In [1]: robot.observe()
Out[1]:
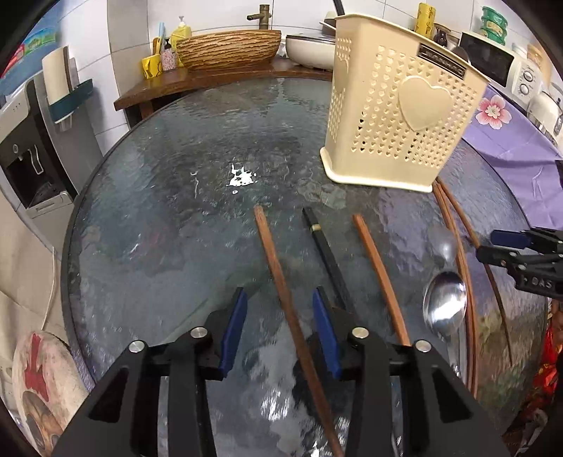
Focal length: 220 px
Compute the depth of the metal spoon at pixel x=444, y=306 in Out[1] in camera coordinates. Approximately 10.9 cm.
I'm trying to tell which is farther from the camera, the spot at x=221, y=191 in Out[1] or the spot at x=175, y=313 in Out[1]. The spot at x=221, y=191 in Out[1].
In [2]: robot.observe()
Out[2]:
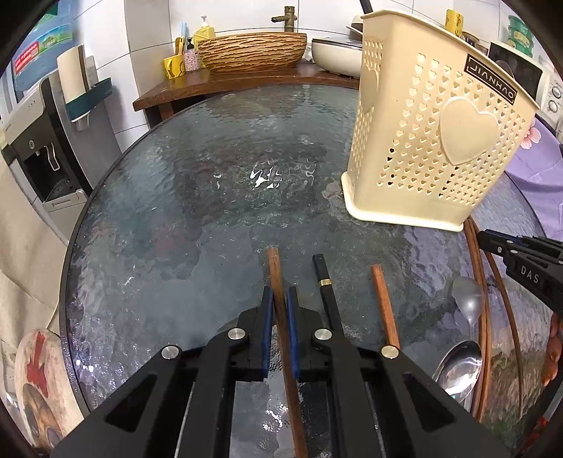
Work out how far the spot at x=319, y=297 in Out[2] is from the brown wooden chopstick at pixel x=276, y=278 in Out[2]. Approximately 3.0 cm.
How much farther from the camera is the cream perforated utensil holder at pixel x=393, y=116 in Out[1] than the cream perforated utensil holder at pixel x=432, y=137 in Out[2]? 3.7 cm.
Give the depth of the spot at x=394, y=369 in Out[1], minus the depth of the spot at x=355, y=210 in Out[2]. -10.8 cm.
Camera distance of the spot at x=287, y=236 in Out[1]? Approximately 16.0 cm.
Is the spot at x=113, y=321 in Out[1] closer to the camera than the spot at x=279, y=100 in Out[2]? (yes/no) Yes.
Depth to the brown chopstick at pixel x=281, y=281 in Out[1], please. Approximately 13.7 cm.
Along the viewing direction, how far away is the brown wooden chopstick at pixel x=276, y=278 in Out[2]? Approximately 13.8 cm.
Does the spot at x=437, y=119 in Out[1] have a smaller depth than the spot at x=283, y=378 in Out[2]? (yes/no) No.
